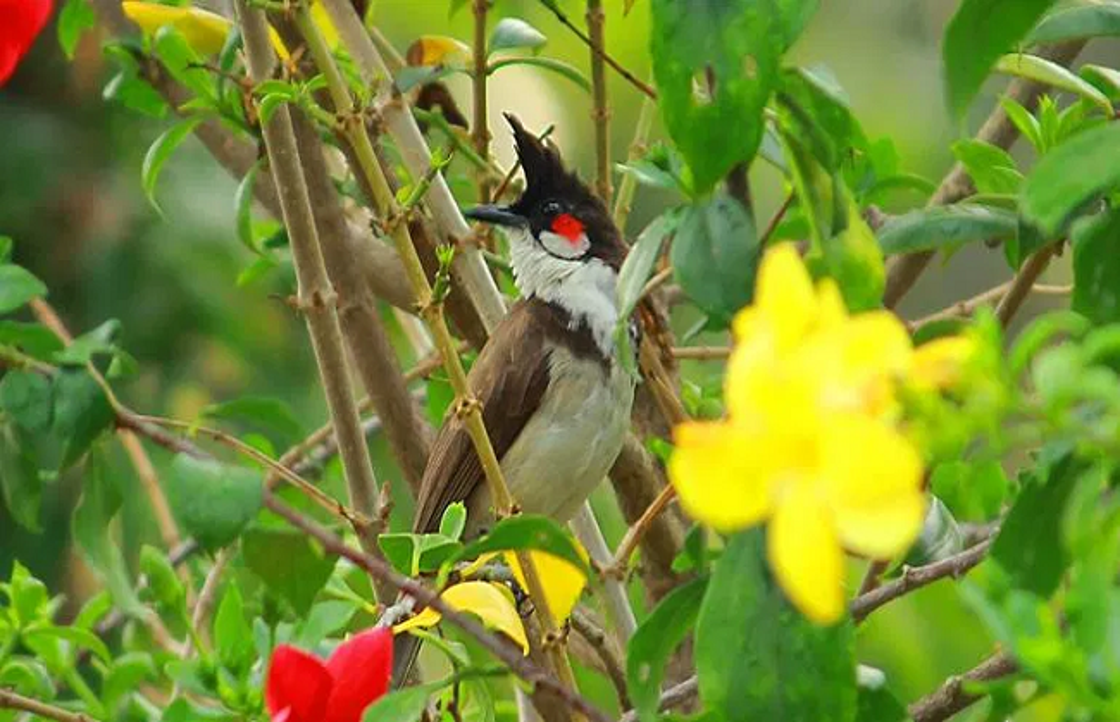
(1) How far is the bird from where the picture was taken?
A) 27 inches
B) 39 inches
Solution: B)
